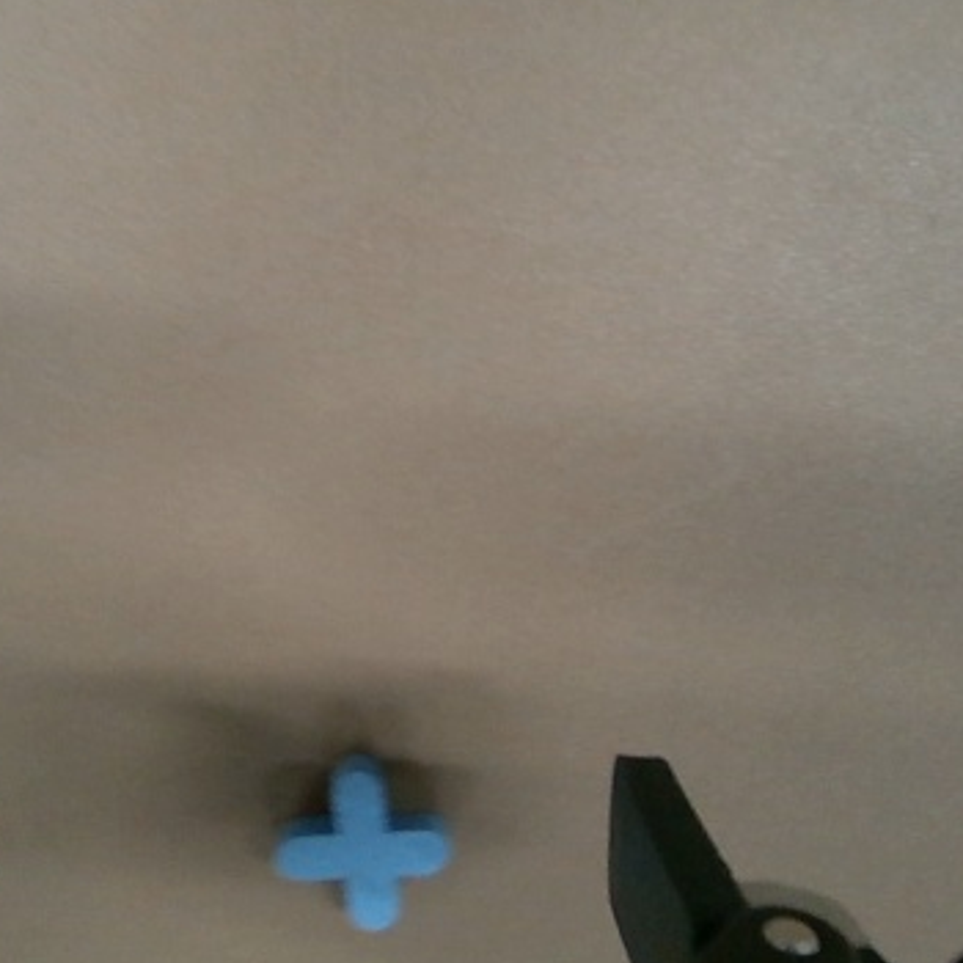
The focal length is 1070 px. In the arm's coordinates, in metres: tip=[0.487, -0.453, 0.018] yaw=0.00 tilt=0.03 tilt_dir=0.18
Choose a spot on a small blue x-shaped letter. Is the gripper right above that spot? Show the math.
Small blue x-shaped letter: at (361, 846)
Spot straight below the gripper: (302, 749)
Error right in the image ~ 0.010 m
Error up in the image ~ -0.015 m
Image right, in the arm's axes = (cos(yaw), sin(yaw)) = (cos(0.00), sin(0.00)) = (1.000, 0.000)
Image up, in the arm's axes = (-sin(yaw), cos(yaw)) = (0.000, 1.000)
Move = error right * image right + error up * image up = 0.010 * (1.000, 0.000) + (-0.015) * (0.000, 1.000) = (0.010, -0.015) m
New position = tip + move = (0.487, -0.453) + (0.010, -0.015) = (0.497, -0.468) m
Distance to move = sqrt(0.010**2 + (-0.015)**2) = 0.018 m
Lined up (within 0.02 m)? 0.018 < 0.02, so yes
